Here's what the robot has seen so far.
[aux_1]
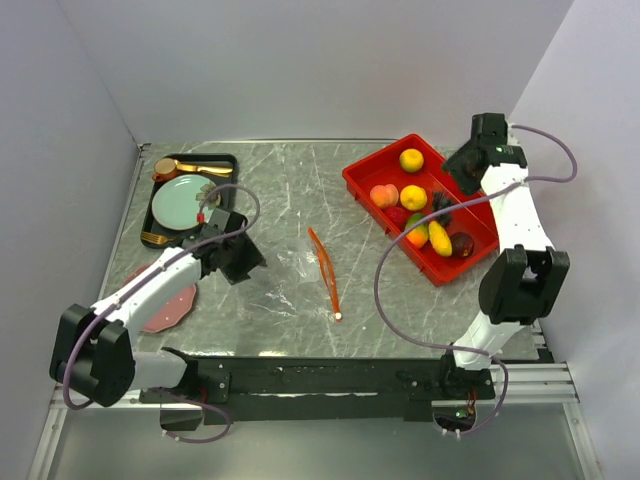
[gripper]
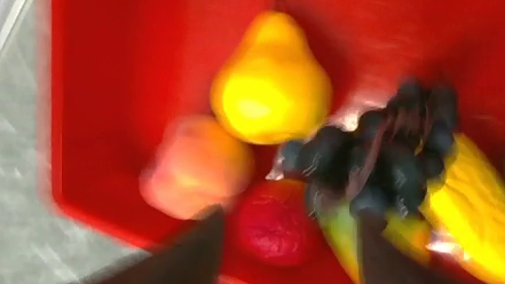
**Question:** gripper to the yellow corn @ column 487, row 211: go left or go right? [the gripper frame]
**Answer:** right

